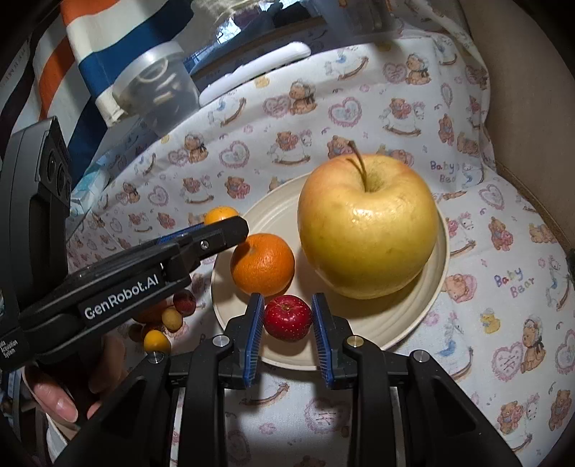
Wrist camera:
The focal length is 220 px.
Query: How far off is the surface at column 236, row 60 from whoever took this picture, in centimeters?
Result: 26.7
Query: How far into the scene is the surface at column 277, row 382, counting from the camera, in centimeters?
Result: 13.0
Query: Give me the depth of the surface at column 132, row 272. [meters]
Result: 0.061
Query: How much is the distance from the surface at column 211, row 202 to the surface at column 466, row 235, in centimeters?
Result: 29.2
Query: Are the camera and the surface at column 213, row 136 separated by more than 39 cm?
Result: nope
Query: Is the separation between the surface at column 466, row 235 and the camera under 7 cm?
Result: nope
